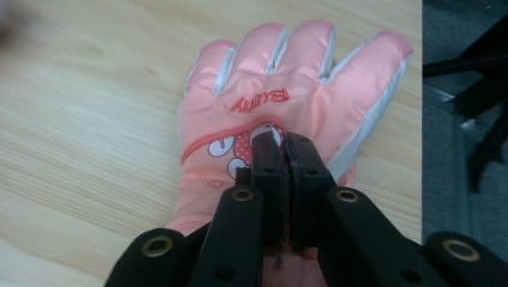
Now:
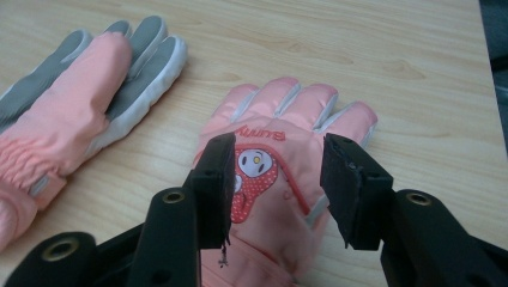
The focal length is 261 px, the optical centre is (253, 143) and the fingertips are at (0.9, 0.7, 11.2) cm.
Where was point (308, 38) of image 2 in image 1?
[214, 8]
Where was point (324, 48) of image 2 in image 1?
[232, 23]
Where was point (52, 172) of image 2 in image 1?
out of view
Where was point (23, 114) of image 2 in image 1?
out of view
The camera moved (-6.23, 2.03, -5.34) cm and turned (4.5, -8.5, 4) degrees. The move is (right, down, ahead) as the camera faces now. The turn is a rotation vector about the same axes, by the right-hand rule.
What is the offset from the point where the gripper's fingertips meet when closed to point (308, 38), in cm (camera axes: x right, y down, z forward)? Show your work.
Match in image 1: (214, 8)
Lens distortion: small
With the camera's turn undone = (214, 8) rotated by (-4.5, 8.5, -4) degrees = (246, 36)
Shift in x = 246 − 308 = -62 px
Pixels from centre = 246 − 253 = -7 px
Depth = (focal length × move right − pixels from centre × move ahead) ÷ shift = (261 × (-6.23) − (-7) × (-5.34)) ÷ (-62) = (-1626.03 − 37.38) ÷ (-62) = -1663.41 ÷ (-62) = 26.8 cm
Right of the camera = (x − centre x) × depth ÷ focal length = (308 − 253) × 26.8 ÷ 261 = 5.6 cm
Down from the camera = (y − centre y) × depth ÷ focal length = (38 − 143) × 26.8 ÷ 261 = -10.8 cm
From the fingertips = (right, down, depth) − fingertips = (5.6, -10.8, 26.8) − (0.9, 0.7, 11.2) = (4.7, -11.5, 15.6) cm
If I closed now, would that point be between the fingertips? no
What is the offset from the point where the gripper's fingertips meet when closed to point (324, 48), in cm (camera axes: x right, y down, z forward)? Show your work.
Match in image 1: (232, 23)
Lens distortion: small
With the camera's turn undone = (232, 23) rotated by (-4.5, 8.5, -4) degrees = (263, 48)
Shift in x = 263 − 324 = -61 px
Pixels from centre = 263 − 253 = 10 px
Depth = (focal length × move right − pixels from centre × move ahead) ÷ shift = (261 × (-6.23) − 10 × (-5.34)) ÷ (-61) = (-1626.03 − (-53.4)) ÷ (-61) = -1572.63 ÷ (-61) = 25.8 cm
Right of the camera = (x − centre x) × depth ÷ focal length = (324 − 253) × 25.8 ÷ 261 = 7.0 cm
Down from the camera = (y − centre y) × depth ÷ focal length = (48 − 143) × 25.8 ÷ 261 = -9.4 cm
From the fingertips = (right, down, depth) − fingertips = (7.0, -9.4, 25.8) − (0.9, 0.7, 11.2) = (6.1, -10.1, 14.6) cm
If I closed now, would that point be between the fingertips? no
